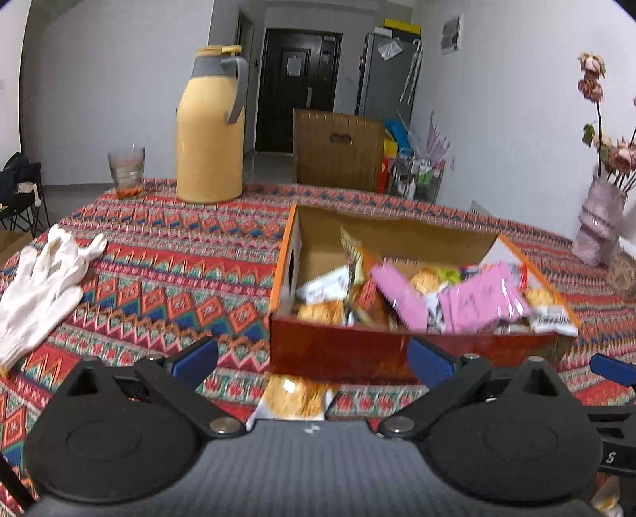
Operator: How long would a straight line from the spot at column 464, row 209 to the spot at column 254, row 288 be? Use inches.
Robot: 64.4
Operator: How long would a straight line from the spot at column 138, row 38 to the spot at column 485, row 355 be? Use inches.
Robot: 128.2
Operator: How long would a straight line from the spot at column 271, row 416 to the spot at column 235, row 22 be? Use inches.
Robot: 141.2
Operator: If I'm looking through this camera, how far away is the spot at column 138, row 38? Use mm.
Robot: 1796
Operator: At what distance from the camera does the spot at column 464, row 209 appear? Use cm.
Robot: 159.8
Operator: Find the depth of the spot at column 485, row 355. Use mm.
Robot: 218
